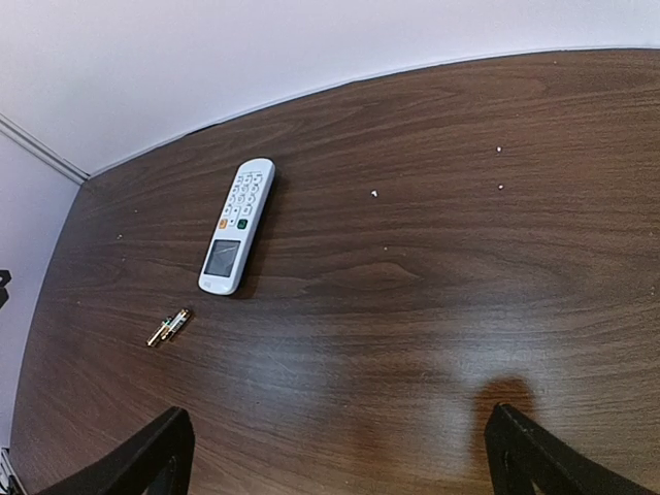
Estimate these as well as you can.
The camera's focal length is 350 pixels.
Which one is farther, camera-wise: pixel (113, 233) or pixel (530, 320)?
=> Pixel (113, 233)
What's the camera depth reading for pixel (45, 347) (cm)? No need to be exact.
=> 49 cm
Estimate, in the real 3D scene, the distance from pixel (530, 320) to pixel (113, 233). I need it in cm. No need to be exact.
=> 58 cm
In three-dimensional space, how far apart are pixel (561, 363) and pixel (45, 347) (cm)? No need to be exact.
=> 76 cm
